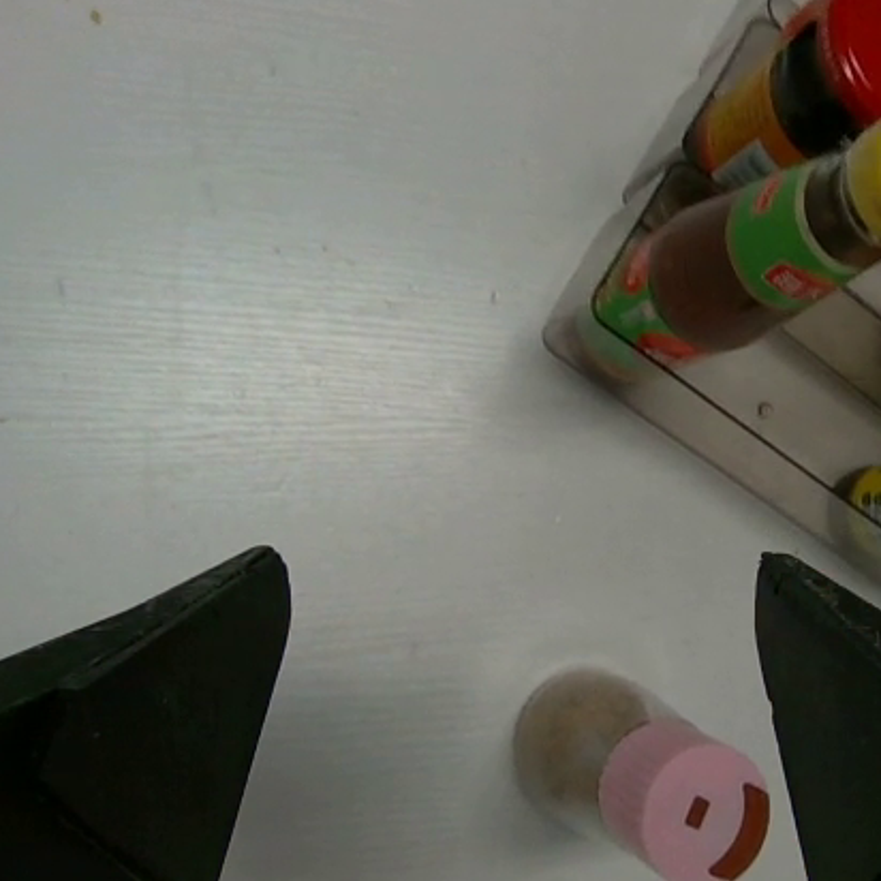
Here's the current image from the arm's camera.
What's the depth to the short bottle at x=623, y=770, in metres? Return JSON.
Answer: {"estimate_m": 0.276}
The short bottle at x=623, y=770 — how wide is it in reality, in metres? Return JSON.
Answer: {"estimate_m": 0.046}
